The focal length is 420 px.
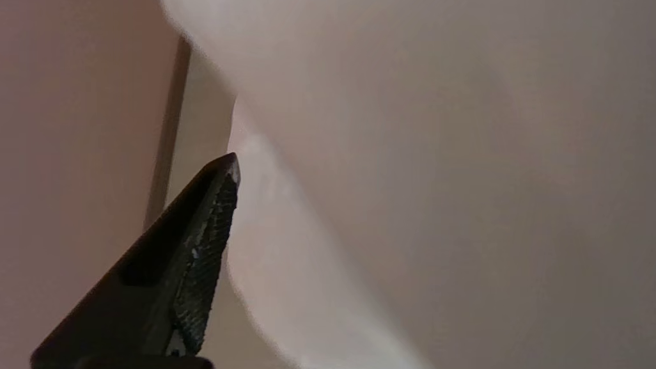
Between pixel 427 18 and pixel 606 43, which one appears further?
pixel 427 18

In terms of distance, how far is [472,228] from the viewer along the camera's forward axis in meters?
0.145

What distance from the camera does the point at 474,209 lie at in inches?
5.64

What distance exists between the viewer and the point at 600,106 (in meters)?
0.125

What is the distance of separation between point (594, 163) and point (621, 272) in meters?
0.034

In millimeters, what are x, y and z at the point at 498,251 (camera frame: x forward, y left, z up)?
(140, -58, -23)

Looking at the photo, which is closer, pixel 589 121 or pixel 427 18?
pixel 589 121

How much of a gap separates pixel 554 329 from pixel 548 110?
0.073 m

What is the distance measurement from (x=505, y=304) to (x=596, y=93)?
0.076m

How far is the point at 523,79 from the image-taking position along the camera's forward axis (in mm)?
138

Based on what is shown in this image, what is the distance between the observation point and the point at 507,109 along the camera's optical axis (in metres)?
0.139

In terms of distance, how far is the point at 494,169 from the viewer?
13.9cm

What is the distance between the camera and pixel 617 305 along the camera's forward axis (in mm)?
125

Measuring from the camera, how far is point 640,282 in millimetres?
121

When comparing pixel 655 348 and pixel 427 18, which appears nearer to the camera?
pixel 655 348

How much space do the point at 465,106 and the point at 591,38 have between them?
4.4 centimetres

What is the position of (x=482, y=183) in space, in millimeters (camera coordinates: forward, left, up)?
(141, -53, 0)

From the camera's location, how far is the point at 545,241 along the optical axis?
0.132 metres

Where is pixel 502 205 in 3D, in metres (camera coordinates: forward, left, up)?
(0.137, -0.059, -0.007)

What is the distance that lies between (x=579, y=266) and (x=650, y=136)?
44mm

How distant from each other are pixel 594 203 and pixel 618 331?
4.2cm
